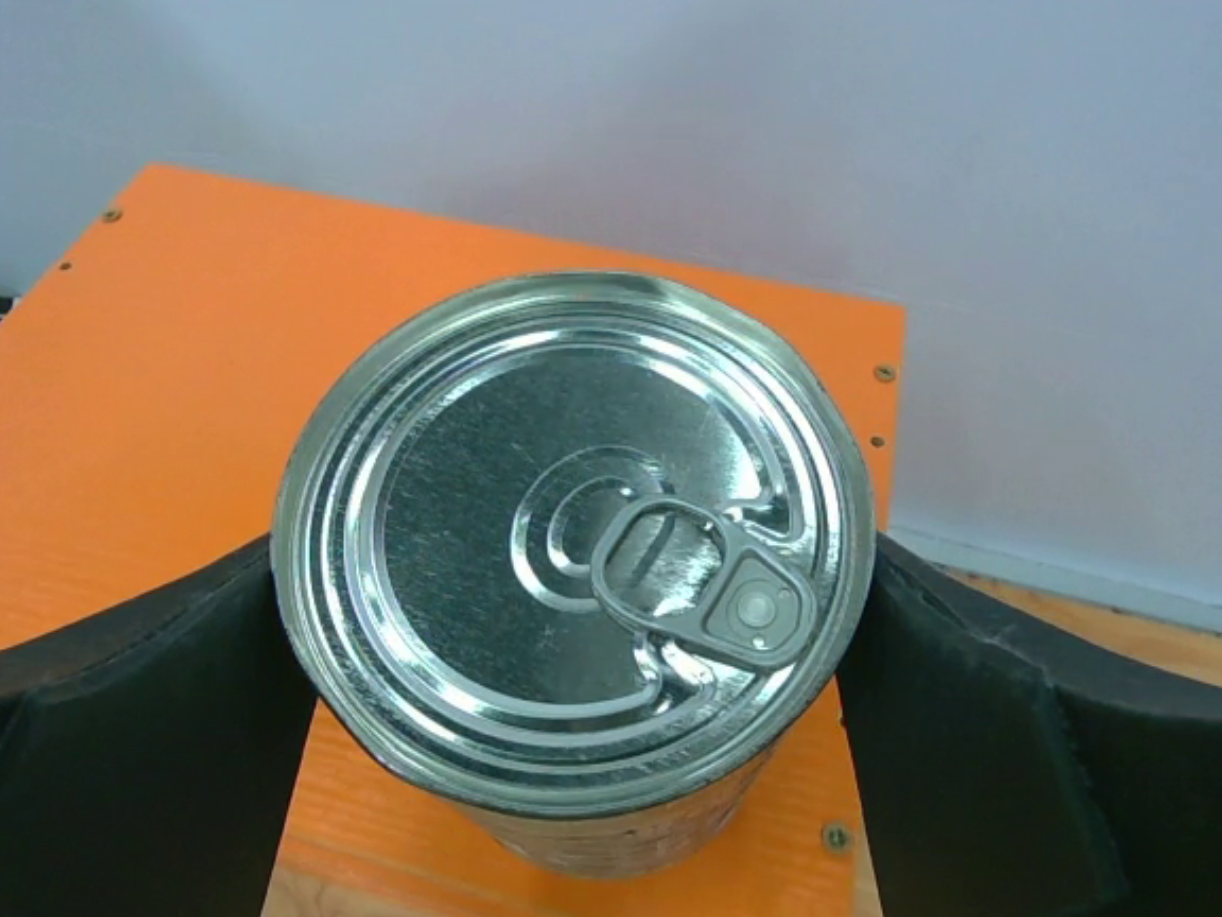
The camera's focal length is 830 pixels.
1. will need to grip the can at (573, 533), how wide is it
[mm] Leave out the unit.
80
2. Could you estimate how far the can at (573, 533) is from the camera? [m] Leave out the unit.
0.113
